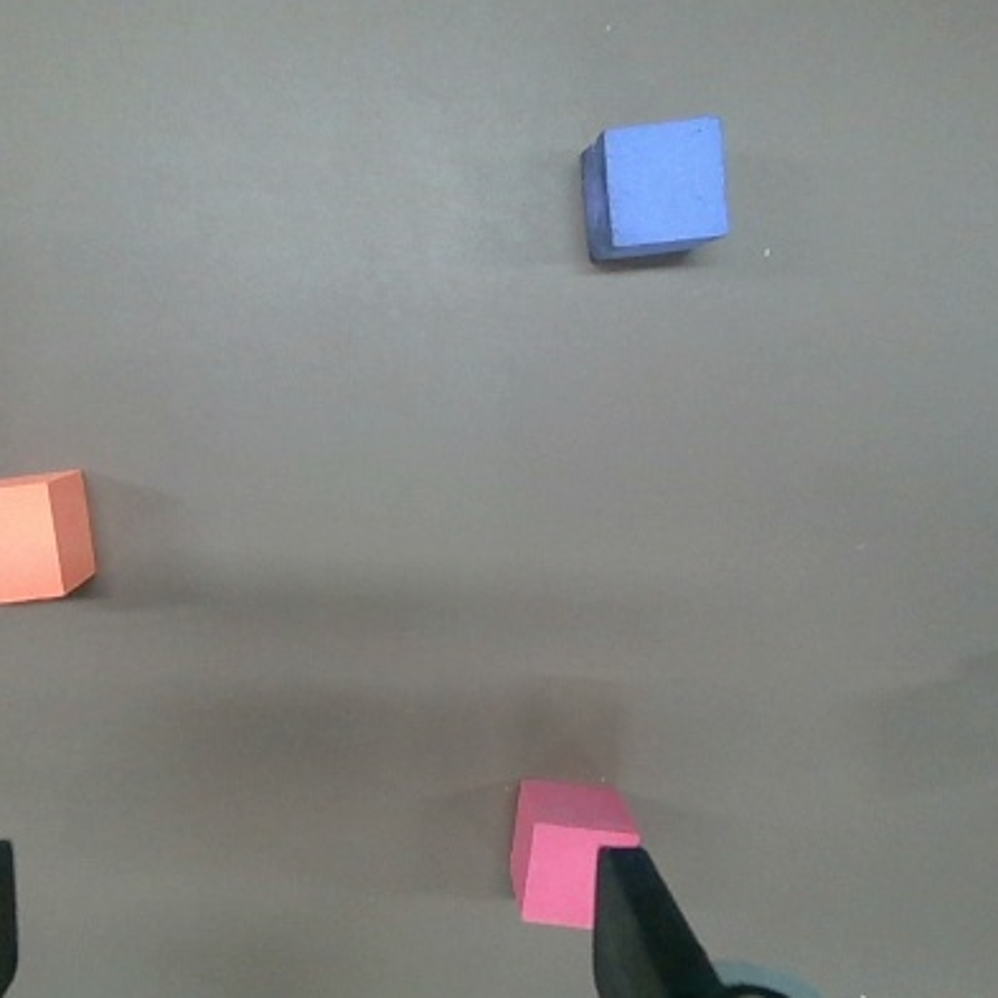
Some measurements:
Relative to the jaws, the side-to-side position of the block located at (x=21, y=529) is 0.175 m to the left.
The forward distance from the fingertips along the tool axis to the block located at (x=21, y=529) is 0.358 m.
